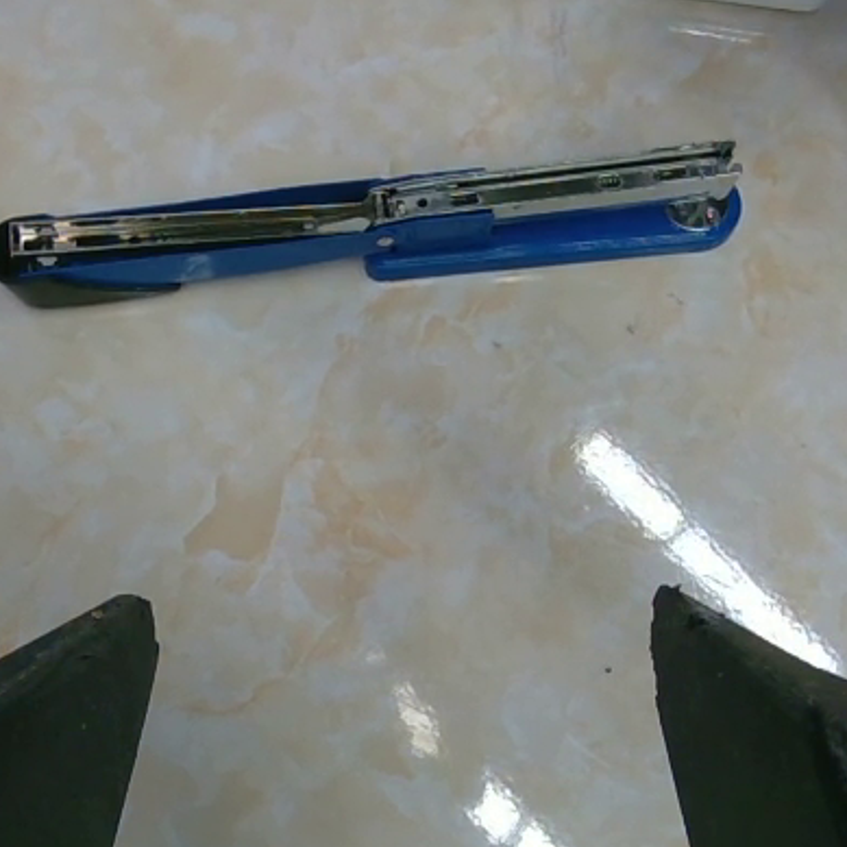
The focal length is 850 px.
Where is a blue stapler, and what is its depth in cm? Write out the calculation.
Location: (658, 201)
Edge pixels: (358, 182), (367, 271)
Apparent size = sqrt((367 - 358)**2 + (271 - 182)**2) = 89 px
Actual size ~ 3.3 cm
Distance from the camera = focal length * actual size / apparent size = 850 * 3.3 / 89 = 31.5 cm
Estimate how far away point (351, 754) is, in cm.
29.6
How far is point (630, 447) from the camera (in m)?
0.324
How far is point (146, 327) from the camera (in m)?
0.326
